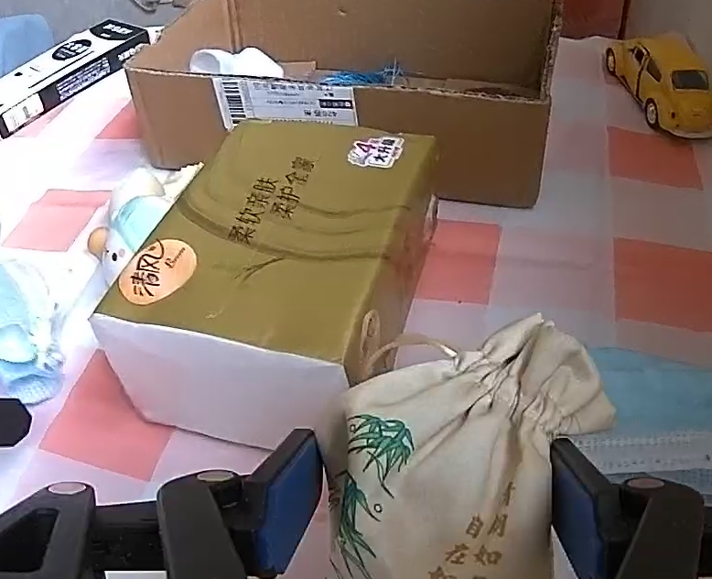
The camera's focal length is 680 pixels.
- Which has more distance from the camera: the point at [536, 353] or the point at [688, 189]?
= point at [688, 189]
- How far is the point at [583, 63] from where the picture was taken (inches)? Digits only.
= 18.1
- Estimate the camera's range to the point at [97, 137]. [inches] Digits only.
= 17.3
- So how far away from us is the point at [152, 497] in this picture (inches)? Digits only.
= 9.4
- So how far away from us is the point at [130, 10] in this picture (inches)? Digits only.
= 56.9
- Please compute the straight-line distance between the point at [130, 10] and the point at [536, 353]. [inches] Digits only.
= 61.9
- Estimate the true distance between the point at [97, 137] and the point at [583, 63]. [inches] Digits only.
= 13.8
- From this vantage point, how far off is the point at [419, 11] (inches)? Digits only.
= 16.1
